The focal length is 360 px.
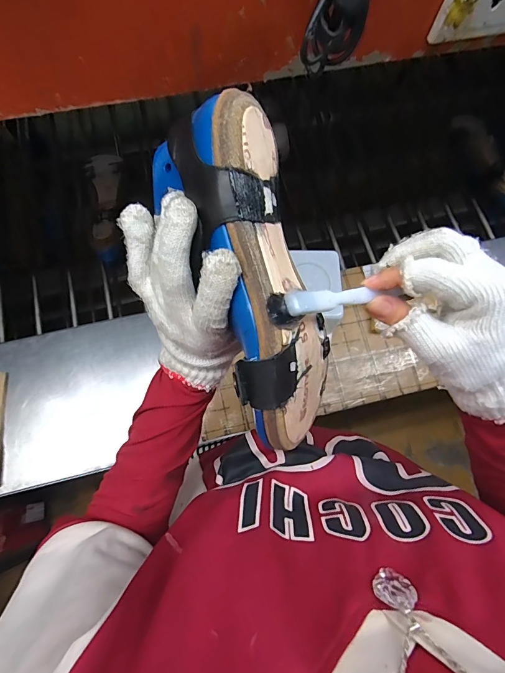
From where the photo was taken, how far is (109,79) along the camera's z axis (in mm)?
267

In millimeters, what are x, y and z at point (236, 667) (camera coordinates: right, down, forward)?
(-7, 147, 161)

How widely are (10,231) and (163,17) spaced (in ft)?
2.698

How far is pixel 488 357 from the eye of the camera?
233 mm

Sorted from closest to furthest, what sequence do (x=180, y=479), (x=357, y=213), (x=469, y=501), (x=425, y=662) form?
(x=425, y=662) → (x=469, y=501) → (x=180, y=479) → (x=357, y=213)

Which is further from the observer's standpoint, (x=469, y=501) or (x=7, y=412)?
(x=7, y=412)

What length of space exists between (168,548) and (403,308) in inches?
8.84

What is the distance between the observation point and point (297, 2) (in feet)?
0.801

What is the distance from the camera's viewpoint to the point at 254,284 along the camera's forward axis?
0.686 ft

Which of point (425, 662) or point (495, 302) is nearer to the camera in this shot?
point (425, 662)

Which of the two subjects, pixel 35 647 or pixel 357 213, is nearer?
pixel 35 647

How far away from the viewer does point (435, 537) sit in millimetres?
228

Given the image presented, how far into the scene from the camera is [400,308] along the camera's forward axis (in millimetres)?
241

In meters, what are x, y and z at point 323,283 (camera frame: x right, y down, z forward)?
(0.103, -0.077, 0.530)

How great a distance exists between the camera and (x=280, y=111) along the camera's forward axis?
1.014 meters

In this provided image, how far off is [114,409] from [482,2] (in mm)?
623

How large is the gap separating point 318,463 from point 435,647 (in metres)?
0.151

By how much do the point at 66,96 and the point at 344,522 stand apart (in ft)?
1.201

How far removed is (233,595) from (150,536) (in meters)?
0.152

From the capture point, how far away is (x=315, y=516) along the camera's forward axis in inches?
10.00

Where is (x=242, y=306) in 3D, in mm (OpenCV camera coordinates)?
(-6, -18, 217)

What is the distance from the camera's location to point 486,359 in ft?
0.764

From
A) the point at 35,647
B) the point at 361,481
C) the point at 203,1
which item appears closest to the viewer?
the point at 35,647
